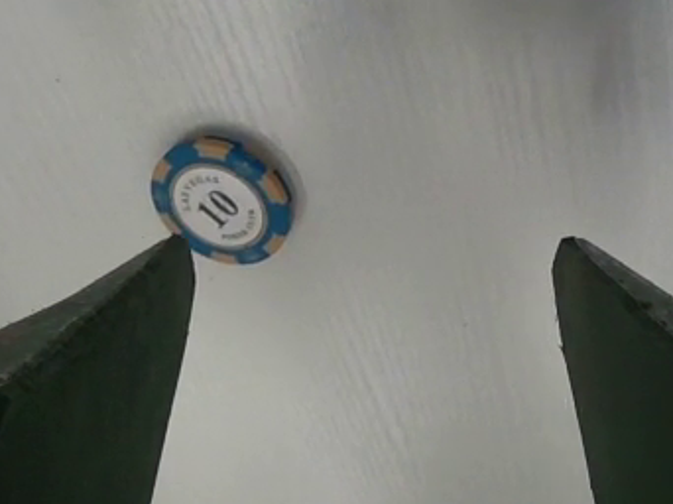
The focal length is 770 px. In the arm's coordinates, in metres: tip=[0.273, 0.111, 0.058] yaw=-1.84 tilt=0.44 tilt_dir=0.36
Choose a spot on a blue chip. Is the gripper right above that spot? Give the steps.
Blue chip: at (221, 197)
Spot straight below the gripper: (425, 145)
Offset right in the picture ~ -0.053 m
Offset up in the picture ~ -0.021 m
Picture right, in the arm's axes = (cos(yaw), sin(yaw)) = (cos(-1.84), sin(-1.84)) = (-0.266, -0.964)
Picture up, in the arm's axes = (-sin(yaw), cos(yaw)) = (0.964, -0.266)
Move = offset right * picture right + offset up * picture up = -0.053 * (-0.266, -0.964) + (-0.021) * (0.964, -0.266) = (-0.006, 0.057) m
Goal = tip + move = (0.273, 0.111) + (-0.006, 0.057) = (0.267, 0.168) m
Distance to move = sqrt((-0.006)**2 + 0.057**2) = 0.057 m
Lined up (within 0.02 m)? 0.057 >= 0.02, so no
